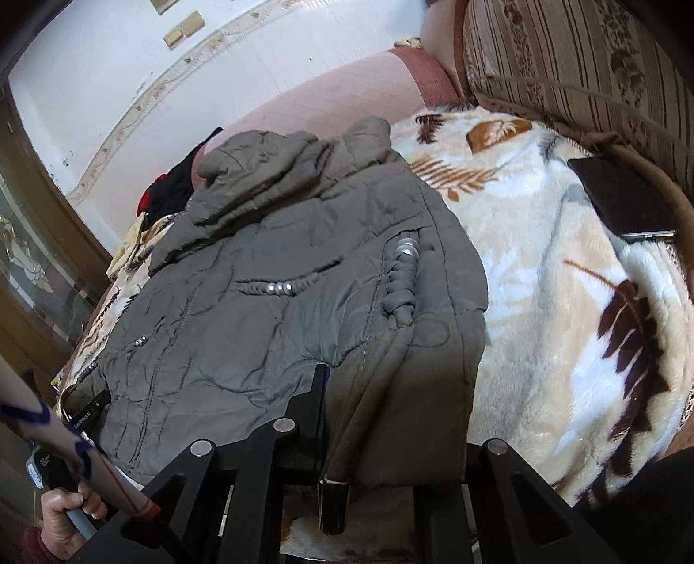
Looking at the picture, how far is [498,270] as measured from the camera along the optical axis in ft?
0.540

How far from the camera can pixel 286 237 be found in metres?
0.278

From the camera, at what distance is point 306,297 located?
0.620 ft

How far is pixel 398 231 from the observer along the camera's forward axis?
0.185 metres

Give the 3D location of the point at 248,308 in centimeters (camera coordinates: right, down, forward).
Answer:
(-8.0, 2.1, 20.8)

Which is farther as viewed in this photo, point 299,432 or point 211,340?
point 211,340

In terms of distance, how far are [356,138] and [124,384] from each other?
0.451 metres

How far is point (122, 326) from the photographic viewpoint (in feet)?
1.138

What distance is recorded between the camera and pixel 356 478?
0.058 meters

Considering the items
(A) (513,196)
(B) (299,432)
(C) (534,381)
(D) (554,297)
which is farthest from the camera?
(A) (513,196)

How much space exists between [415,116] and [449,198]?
16.72 inches

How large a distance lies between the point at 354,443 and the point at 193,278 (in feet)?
1.120

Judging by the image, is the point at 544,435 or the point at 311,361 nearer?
the point at 544,435

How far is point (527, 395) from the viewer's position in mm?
99

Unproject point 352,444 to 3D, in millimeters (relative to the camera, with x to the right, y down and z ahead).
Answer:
(2, 42, 62)

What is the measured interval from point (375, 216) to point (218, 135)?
762 millimetres

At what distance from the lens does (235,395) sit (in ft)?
0.478
